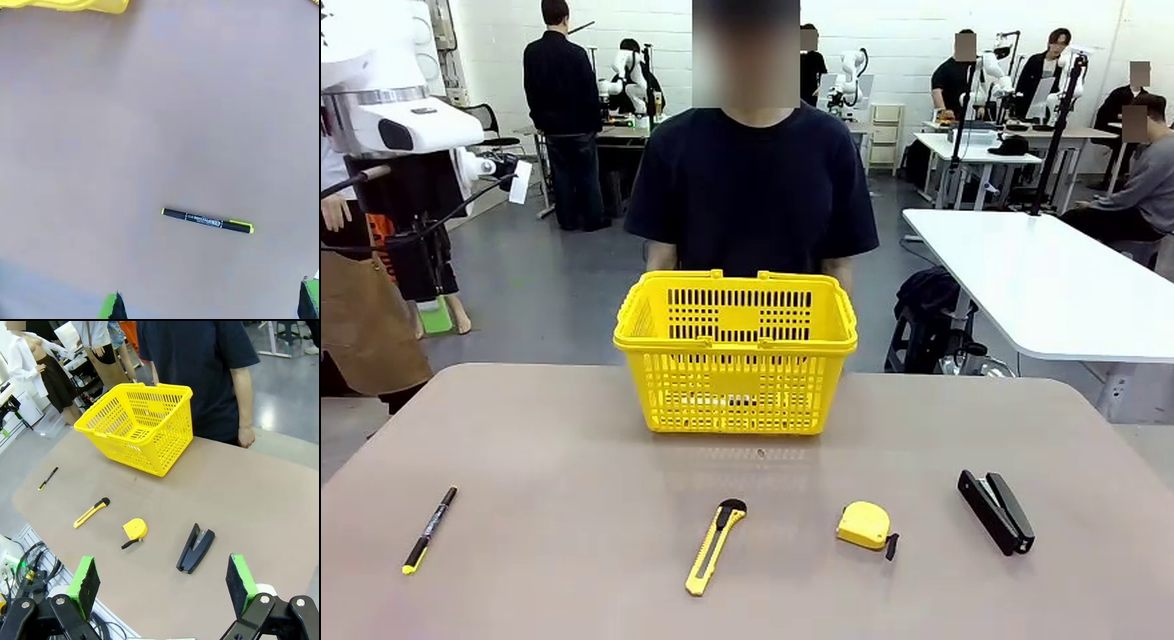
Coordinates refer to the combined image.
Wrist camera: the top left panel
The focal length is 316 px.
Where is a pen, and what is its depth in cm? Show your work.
Pixel: (207, 221)
Edges: (160, 212), (253, 229)
Apparent span = √((253 − 160)² + (229 − 212)²) = 95 px
Actual span ≈ 13.5 cm
Distance from the camera = focal length × actual span / apparent span = 316 × 13.5 / 95 = 44.9 cm
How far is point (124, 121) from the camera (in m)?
0.411
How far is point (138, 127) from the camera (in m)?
0.413
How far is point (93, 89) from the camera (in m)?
0.398
